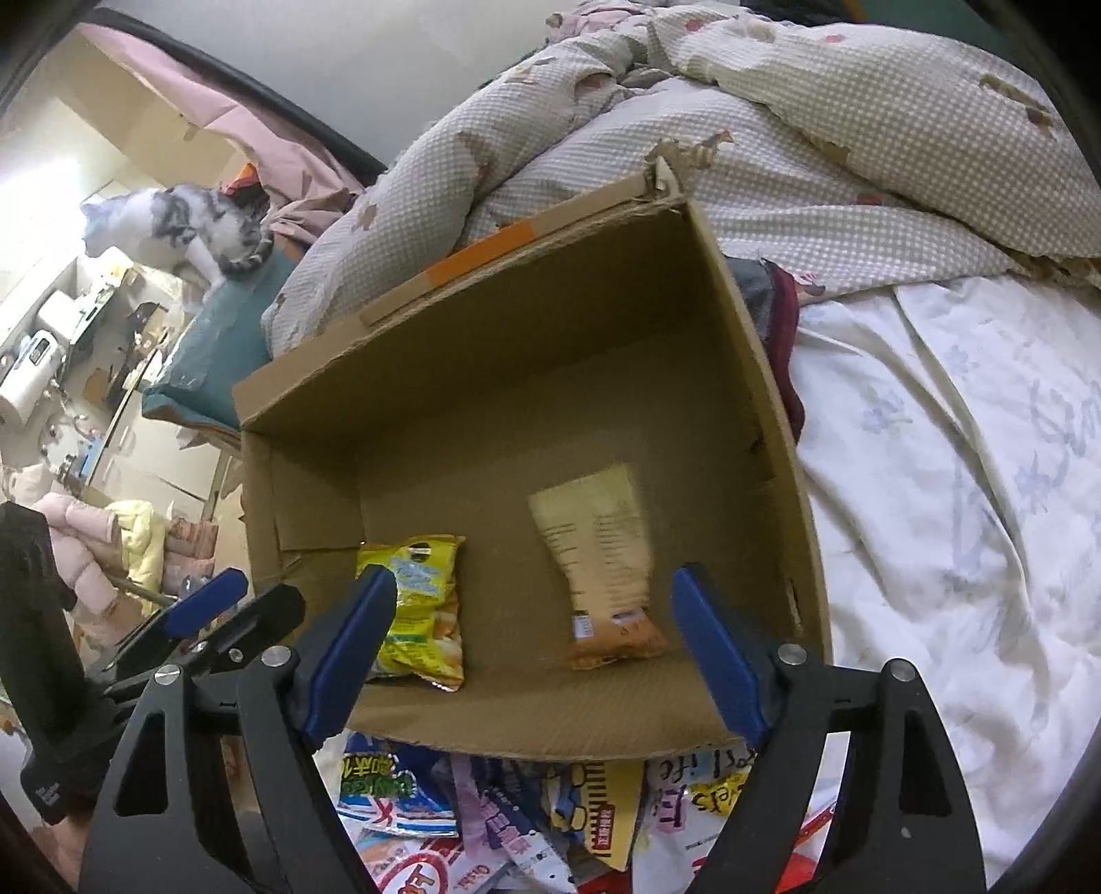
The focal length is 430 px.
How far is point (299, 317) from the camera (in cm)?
46.9
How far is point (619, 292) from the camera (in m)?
0.178
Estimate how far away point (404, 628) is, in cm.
22.5
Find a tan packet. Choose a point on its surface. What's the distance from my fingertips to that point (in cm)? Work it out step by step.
Where the fingertips would meet: pixel (537, 574), depth ≈ 12.9 cm
Tan packet: pixel (606, 571), depth ≈ 20.3 cm
Forward = object depth - fingertip depth = 20.3 - 12.9 = 7.4 cm
Right of the fingertips ≈ 3.5 cm
Down from the fingertips ≈ 2.0 cm
Straight-line distance = √(forward² + right² + down²) = √(7.4² + 3.5² + 2.0²) = 8.4 cm
